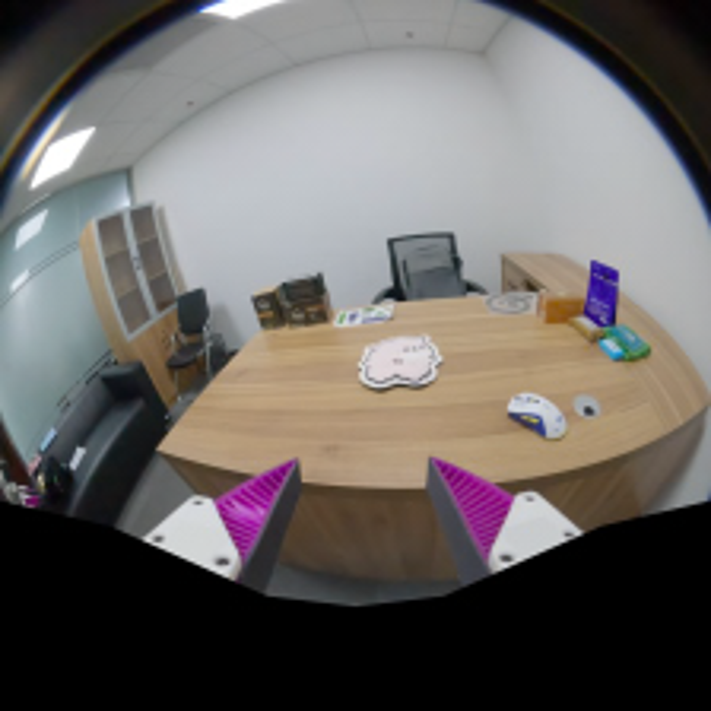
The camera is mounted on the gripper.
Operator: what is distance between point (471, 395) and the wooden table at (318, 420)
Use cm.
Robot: 30.3
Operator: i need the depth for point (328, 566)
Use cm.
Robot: 70.9
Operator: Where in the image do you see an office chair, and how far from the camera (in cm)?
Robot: (426, 268), 145.6 centimeters
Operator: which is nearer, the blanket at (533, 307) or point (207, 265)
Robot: no blanket visible
